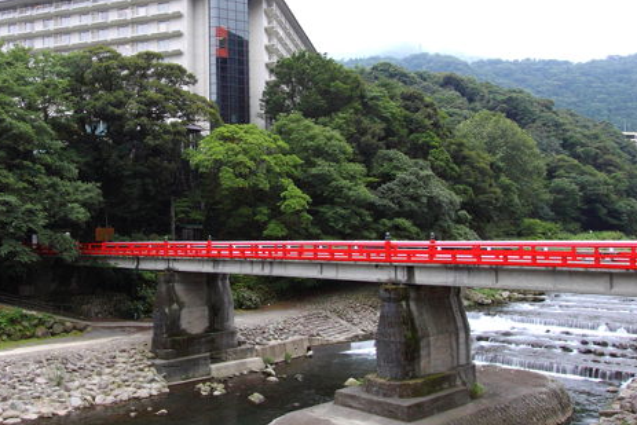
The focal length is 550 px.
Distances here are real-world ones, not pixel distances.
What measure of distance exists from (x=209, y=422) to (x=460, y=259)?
11.6 metres

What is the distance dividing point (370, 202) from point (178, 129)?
18669 millimetres

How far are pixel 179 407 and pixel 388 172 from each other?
120 ft

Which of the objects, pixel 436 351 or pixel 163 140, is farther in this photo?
pixel 163 140

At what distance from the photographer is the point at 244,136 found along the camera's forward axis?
148ft

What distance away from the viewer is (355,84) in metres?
63.7

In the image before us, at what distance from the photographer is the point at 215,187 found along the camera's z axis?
155 ft

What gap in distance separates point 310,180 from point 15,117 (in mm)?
24440

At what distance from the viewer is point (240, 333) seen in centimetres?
3402

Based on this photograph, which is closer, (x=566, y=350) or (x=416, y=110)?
(x=566, y=350)

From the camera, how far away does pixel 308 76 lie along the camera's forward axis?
2487 inches

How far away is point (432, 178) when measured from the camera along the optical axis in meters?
55.4

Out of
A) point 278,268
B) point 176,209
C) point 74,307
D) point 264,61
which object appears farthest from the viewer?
point 264,61

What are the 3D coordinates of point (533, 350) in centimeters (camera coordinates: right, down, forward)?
(1179, 760, 3211)

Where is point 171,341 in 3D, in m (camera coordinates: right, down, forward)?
(-7.56, 6.63, 27.97)

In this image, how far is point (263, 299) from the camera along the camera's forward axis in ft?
148

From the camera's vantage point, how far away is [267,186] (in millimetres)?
43911

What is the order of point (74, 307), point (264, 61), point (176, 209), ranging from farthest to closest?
point (264, 61) > point (176, 209) > point (74, 307)

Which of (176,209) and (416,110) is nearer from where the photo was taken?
(176,209)

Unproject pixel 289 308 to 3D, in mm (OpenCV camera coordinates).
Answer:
(-2301, 7496, 43338)

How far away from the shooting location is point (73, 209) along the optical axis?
109 feet

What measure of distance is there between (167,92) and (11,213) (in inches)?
777

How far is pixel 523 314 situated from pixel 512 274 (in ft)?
87.3
